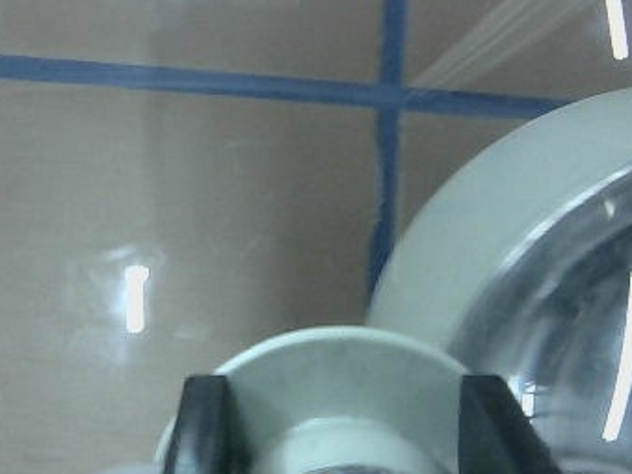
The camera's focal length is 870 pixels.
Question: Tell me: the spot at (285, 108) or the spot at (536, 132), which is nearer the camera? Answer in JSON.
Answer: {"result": "spot at (536, 132)"}

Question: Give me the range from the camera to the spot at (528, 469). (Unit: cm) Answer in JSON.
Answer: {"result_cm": 12.2}

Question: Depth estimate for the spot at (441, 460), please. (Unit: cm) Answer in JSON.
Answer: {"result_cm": 15.4}

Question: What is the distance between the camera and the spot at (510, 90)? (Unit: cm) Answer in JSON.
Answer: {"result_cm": 36.1}

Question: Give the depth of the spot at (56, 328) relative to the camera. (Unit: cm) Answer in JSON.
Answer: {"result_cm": 38.1}

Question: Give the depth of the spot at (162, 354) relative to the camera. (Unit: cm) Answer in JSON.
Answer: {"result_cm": 38.4}

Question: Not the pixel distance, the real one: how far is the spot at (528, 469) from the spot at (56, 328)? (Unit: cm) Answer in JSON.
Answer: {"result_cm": 29.6}

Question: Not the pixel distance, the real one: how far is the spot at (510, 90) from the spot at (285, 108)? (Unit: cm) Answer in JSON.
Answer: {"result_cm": 9.3}

